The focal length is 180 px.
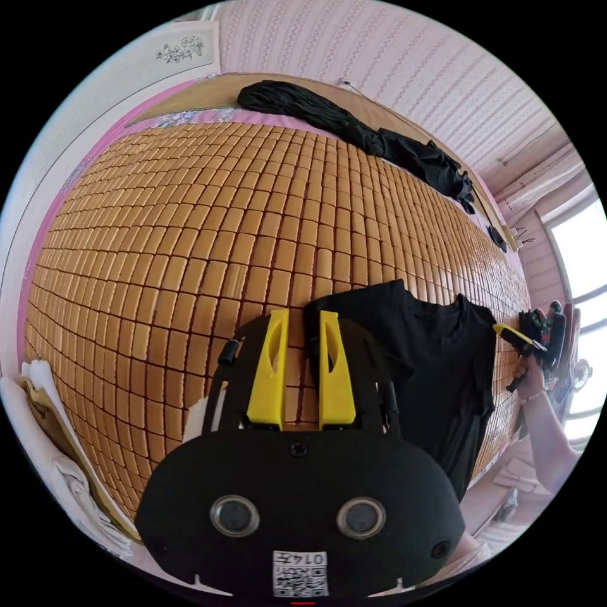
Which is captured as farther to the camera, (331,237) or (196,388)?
(331,237)

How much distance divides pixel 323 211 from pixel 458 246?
0.396 metres

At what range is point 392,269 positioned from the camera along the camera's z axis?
0.258 meters

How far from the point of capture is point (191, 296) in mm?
179

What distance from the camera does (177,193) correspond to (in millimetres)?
198

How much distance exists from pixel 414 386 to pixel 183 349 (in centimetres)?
31.3

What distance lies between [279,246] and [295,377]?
0.158 m

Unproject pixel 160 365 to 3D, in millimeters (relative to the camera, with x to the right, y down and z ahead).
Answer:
(-165, 63, 155)

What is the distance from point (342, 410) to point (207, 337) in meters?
0.167

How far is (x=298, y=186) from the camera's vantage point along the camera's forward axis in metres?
0.249

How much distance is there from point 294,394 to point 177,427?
0.481 ft

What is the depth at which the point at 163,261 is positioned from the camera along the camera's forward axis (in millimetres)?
176

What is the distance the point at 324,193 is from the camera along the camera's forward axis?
10.20 inches

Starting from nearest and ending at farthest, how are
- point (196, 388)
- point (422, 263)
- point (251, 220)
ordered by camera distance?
1. point (196, 388)
2. point (251, 220)
3. point (422, 263)

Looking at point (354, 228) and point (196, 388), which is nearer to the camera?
point (196, 388)

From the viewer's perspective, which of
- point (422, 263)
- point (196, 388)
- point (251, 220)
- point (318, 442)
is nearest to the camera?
point (318, 442)

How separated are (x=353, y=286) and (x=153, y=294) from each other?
0.836ft

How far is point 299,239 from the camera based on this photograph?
0.745 feet

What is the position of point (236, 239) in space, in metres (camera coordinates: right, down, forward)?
(-0.088, -0.088, 0.206)

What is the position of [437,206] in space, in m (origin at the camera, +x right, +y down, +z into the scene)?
(0.376, -0.294, 0.372)

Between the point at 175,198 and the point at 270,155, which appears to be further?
the point at 270,155

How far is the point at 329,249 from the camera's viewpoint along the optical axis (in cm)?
23.5

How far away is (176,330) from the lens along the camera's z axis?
0.168m
